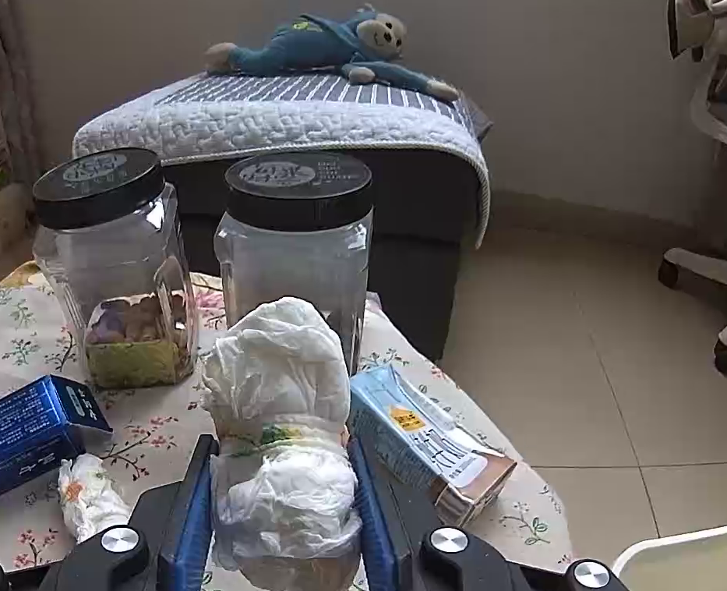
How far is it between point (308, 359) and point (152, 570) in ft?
0.179

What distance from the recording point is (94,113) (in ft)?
3.587

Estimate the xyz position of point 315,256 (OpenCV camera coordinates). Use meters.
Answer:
(-0.027, -0.022, 0.278)

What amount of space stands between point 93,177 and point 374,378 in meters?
0.231

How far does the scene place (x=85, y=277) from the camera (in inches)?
10.92

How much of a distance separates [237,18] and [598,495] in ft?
3.869

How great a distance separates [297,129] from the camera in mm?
545

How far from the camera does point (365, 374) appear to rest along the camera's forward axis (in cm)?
31.9

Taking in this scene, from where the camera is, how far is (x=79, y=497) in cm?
22.2

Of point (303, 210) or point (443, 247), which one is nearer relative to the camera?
point (303, 210)

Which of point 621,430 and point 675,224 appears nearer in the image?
point 621,430

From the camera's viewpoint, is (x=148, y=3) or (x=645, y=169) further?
(x=645, y=169)

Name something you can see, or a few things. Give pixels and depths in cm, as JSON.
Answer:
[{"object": "bed", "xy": [288, 120], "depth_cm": 55.3}]

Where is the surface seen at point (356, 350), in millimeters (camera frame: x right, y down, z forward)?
(-5, 39, 342)

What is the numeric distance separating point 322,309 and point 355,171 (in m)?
0.090

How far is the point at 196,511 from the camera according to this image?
8.5cm

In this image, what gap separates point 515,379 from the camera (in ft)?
2.499

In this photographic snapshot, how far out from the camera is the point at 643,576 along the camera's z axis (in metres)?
0.251
